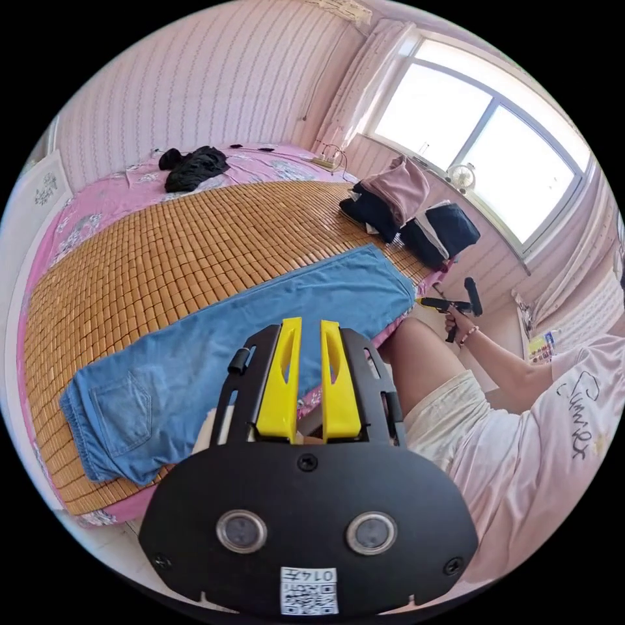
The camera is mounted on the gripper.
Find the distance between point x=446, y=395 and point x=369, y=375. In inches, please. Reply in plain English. ~14 inches
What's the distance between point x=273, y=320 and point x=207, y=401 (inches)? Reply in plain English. Roughly 8 inches.
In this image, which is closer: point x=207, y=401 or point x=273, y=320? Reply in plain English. Closer: point x=207, y=401
